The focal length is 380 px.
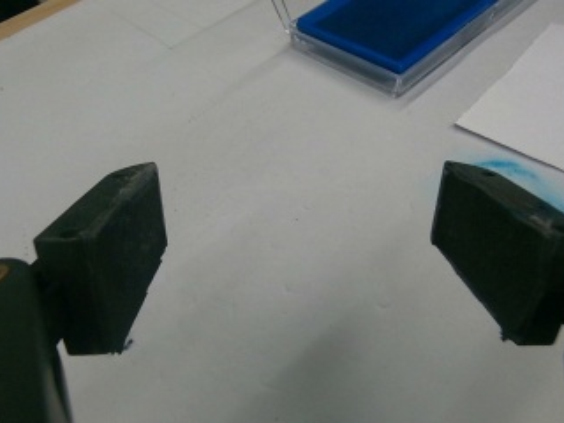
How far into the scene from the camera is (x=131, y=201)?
8.2 cm

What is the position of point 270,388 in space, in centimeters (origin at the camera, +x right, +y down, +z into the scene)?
(-0.4, 6.1, 13.1)

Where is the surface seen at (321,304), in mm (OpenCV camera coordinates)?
(15, 35, 146)

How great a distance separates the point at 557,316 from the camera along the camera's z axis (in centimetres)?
7.3

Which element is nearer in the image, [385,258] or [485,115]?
[385,258]

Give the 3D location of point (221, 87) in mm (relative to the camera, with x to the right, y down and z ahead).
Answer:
(-38, -78, 238)

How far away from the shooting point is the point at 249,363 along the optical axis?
137 mm

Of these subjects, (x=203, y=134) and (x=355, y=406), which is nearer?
(x=355, y=406)

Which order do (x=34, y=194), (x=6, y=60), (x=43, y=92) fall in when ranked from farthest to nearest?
(x=6, y=60) > (x=43, y=92) > (x=34, y=194)

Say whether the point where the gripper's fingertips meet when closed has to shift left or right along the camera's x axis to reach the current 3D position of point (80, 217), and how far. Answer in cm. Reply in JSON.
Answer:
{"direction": "left", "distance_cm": 4.3}

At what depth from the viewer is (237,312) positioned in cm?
14.9

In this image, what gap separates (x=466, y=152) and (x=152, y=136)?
0.547ft

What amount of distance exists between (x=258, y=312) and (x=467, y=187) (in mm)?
90

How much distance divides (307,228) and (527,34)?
0.597ft

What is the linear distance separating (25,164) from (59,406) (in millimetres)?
221

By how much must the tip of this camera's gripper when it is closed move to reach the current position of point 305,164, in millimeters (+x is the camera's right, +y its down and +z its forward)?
(7, -19, 81)

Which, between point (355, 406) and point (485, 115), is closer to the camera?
point (355, 406)

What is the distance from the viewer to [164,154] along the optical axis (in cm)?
20.9

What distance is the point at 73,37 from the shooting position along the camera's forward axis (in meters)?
0.31

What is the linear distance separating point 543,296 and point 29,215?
0.723 feet

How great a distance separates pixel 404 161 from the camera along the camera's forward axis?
0.593 feet

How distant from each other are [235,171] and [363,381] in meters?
0.11

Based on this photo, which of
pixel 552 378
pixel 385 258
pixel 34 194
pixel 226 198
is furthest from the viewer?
pixel 34 194

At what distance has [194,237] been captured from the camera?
173mm

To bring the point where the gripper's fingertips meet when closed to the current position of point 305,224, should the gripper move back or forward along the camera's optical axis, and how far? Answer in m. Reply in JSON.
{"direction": "forward", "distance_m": 0.060}

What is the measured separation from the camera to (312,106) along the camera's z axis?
21.4cm

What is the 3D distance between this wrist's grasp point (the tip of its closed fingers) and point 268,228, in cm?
6.4
